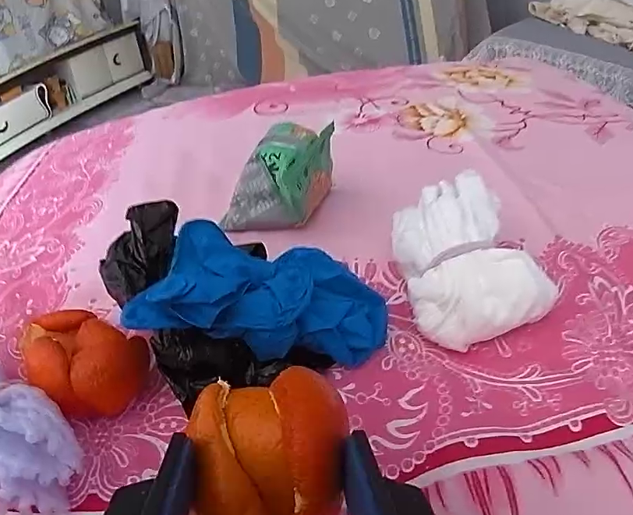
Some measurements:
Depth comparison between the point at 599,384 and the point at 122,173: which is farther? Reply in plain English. Of the point at 599,384 and the point at 122,173, the more remote from the camera is the point at 122,173.
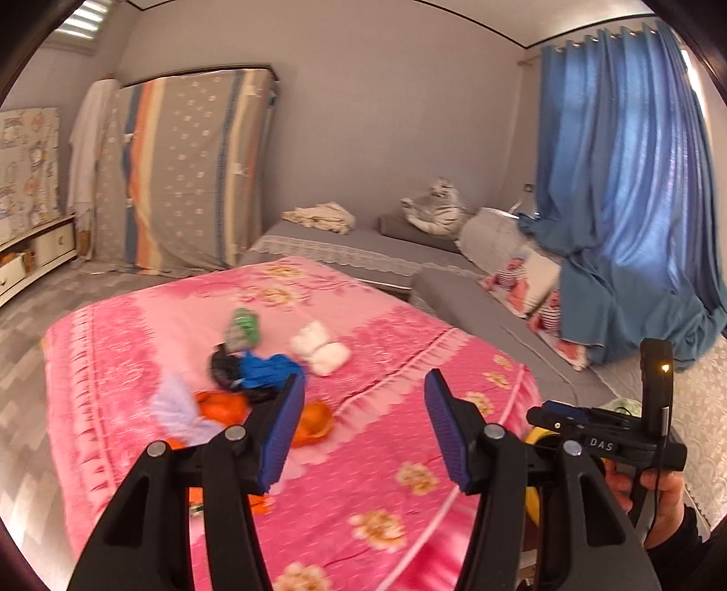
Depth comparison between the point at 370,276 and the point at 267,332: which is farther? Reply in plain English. Of the point at 370,276 and the point at 267,332, the more remote from the camera is the point at 370,276.
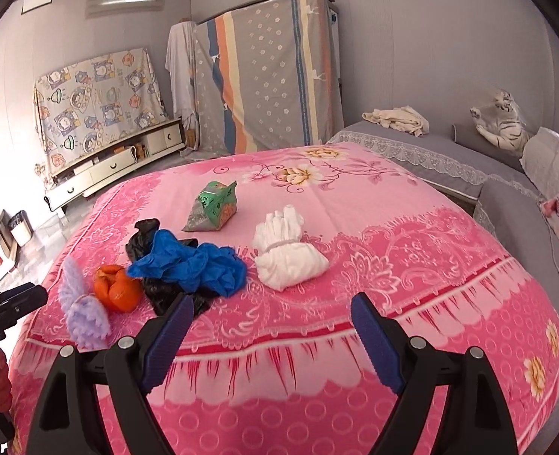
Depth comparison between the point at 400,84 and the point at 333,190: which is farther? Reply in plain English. Of the point at 400,84 and the point at 333,190, the more remote from the camera is the point at 400,84.
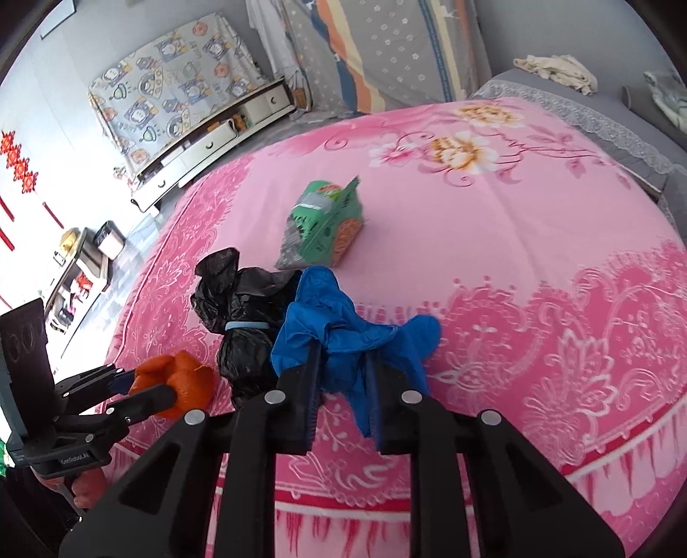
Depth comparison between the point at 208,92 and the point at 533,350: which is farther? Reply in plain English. Of the point at 208,92 and the point at 533,350, the more remote from the camera is the point at 208,92.
